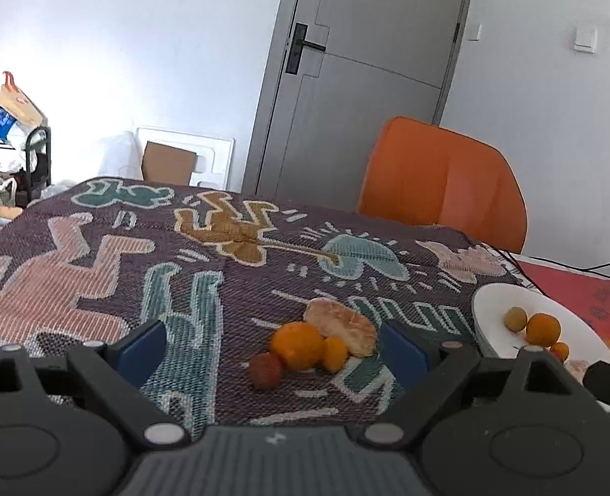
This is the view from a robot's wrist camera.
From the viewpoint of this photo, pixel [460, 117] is 61.3 in away.
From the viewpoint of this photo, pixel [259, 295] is 13.1 in away.
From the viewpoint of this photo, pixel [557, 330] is 13.4 in away.
